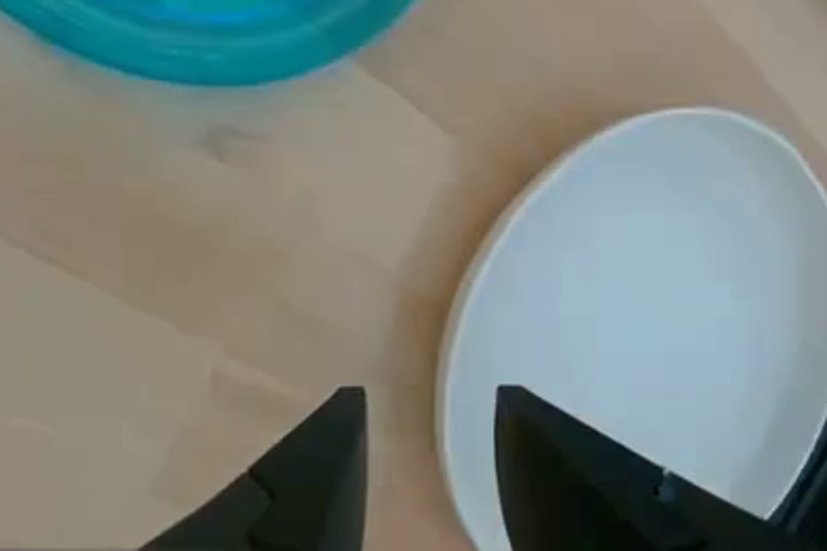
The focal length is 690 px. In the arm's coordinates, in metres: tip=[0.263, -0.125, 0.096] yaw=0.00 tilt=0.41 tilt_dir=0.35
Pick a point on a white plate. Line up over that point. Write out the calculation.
White plate: pixel (655, 313)
Where the gripper would land: (261, 282)
Error right in the image ≈ 0.162 m
Error up in the image ≈ -0.026 m
Image right, in the arm's axes = (cos(yaw), sin(yaw)) = (cos(0.00), sin(0.00)) = (1.000, 0.000)
Image up, in the arm's axes = (-sin(yaw), cos(yaw)) = (0.000, 1.000)
Move = error right × image right + error up × image up = 0.162 × (1.000, 0.000) + (-0.026) × (0.000, 1.000) = (0.162, -0.026) m
Target = tip + move = (0.263, -0.125) + (0.162, -0.026) = (0.425, -0.151) m
Distance to move = √(0.162² + (-0.026)²) = 0.164 m
Lined up before the move (within 0.02 m)? 0.164 ≥ 0.02, so no
